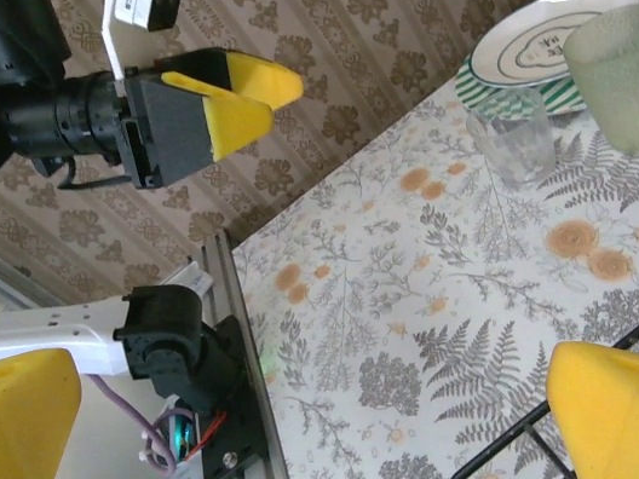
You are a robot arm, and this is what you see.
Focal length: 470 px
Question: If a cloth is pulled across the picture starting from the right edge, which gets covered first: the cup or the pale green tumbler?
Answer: the pale green tumbler

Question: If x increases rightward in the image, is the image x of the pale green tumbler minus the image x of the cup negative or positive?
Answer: positive

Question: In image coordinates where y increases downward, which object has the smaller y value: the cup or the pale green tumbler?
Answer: the pale green tumbler

